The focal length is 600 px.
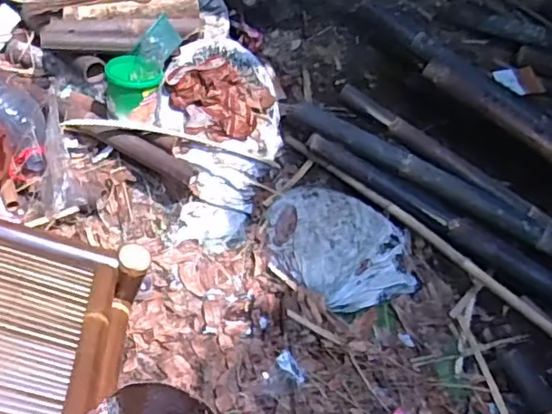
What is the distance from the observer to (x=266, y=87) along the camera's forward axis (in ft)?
6.635

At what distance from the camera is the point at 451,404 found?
194.0 cm

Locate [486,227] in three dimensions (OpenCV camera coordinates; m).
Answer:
(0.700, 0.076, 2.229)

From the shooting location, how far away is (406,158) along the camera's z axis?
2.230 m

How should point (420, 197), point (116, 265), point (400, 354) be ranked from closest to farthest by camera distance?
point (116, 265)
point (400, 354)
point (420, 197)

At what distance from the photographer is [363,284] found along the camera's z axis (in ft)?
6.419

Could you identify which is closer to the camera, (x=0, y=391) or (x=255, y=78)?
(x=0, y=391)

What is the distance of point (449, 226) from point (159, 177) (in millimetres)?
1035

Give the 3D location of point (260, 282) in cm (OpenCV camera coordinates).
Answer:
(-5.5, 23.6, 188.5)

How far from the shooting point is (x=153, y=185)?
1.860 m

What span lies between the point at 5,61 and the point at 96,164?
1.750 feet

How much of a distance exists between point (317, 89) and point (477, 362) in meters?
1.263

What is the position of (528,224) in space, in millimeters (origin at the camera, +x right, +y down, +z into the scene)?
(827, 63, 2211)

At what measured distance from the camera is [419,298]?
83.10 inches

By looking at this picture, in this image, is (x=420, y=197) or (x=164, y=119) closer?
(x=164, y=119)

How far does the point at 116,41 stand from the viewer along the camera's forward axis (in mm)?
1841

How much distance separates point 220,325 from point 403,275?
617 millimetres

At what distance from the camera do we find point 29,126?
1720mm

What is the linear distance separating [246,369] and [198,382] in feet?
0.521

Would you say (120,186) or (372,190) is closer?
(120,186)

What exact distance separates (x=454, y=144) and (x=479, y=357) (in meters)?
0.941

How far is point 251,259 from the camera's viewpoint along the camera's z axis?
1.908 metres

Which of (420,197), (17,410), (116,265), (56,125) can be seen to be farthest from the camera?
(420,197)
